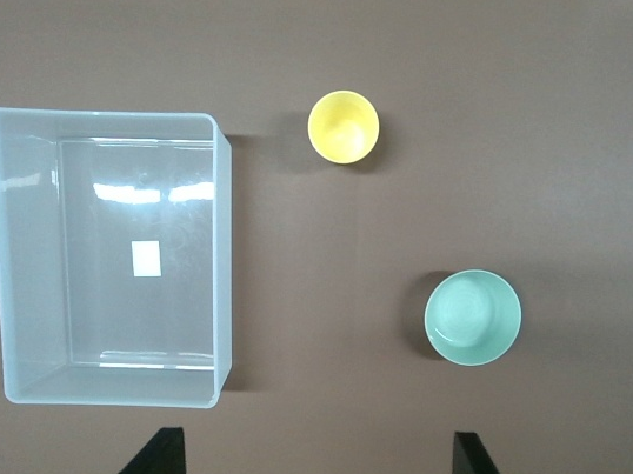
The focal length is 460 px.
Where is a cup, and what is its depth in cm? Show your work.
Pixel: (474, 314)
Edge pixels: (472, 269), (472, 365)
Apparent span = 365 - 269 = 96 px
True span ≈ 12.2 cm
Depth = focal length * true span / apparent span = 460 * 12.2 / 96 = 58.5 cm
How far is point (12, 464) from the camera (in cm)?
62.2
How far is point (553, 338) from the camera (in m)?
0.61
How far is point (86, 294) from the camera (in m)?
0.59
